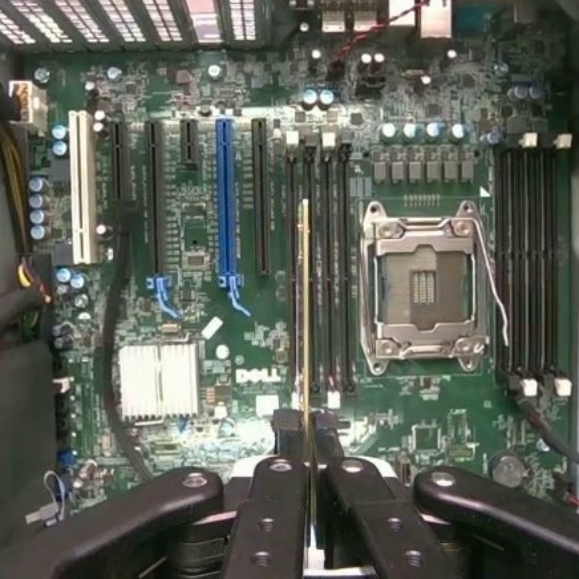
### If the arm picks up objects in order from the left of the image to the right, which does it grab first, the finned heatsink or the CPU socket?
The finned heatsink.

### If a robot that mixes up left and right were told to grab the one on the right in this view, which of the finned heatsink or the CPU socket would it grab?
The finned heatsink.

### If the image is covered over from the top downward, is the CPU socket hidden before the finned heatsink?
Yes.

